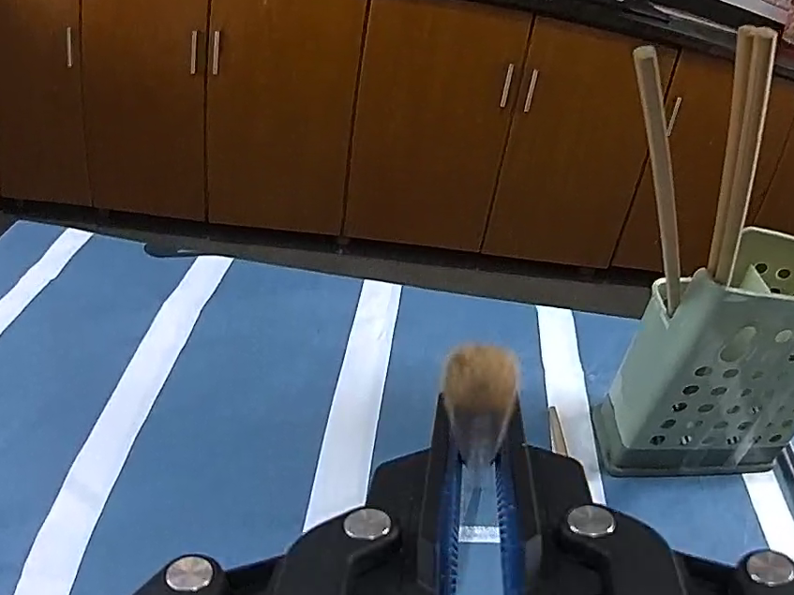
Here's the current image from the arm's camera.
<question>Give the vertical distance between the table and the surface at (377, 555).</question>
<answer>It's 18.3 centimetres up.</answer>
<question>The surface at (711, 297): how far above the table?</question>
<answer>It's 13.5 centimetres up.</answer>
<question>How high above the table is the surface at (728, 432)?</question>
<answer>Its height is 3.9 centimetres.</answer>
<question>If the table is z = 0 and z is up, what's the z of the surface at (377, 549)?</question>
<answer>It's 18.4 centimetres up.</answer>
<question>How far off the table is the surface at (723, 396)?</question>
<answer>It's 7.0 centimetres up.</answer>
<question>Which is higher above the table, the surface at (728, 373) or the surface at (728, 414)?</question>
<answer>It's the surface at (728, 373).</answer>
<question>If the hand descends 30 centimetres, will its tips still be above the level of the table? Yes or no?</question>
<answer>no</answer>
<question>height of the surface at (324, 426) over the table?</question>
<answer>Its height is 0.0 centimetres.</answer>
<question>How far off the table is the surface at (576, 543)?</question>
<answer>It's 18.9 centimetres up.</answer>
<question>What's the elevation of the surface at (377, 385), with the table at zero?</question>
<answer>Its height is 0.0 centimetres.</answer>
